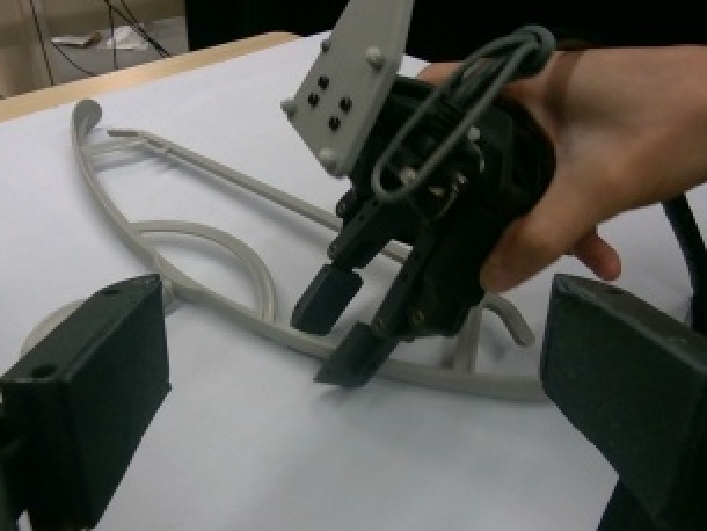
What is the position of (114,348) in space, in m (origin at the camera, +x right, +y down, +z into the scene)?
(-0.036, 0.013, 0.074)

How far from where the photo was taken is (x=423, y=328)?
8.01 inches

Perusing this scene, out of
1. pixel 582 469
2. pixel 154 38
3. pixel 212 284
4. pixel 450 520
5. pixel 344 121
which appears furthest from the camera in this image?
pixel 154 38

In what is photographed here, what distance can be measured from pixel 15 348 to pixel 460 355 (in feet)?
0.74

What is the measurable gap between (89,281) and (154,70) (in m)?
0.38

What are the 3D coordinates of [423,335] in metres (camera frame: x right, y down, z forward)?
(0.028, 0.029, 0.209)

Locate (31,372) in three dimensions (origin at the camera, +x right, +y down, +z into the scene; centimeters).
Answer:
(-4.2, 1.4, 6.2)

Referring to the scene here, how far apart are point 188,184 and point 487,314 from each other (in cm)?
23.0

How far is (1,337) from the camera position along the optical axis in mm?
241

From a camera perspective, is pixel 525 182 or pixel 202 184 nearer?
pixel 525 182

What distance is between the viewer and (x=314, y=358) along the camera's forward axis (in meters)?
0.26

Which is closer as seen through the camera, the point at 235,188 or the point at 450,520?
the point at 450,520

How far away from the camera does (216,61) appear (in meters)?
0.61

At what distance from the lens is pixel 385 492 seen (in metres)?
0.21

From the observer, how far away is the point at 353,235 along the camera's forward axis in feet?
0.80

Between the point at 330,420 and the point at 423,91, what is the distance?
0.488 feet

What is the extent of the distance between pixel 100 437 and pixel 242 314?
0.658ft

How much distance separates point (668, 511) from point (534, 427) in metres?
0.18

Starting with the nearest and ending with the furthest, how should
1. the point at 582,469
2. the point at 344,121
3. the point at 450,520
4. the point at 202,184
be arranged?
the point at 344,121, the point at 450,520, the point at 582,469, the point at 202,184

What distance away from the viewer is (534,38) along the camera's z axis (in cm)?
17.0

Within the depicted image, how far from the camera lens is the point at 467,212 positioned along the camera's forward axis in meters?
0.19

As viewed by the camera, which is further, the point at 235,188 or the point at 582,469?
the point at 235,188

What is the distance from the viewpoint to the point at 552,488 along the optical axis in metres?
0.23
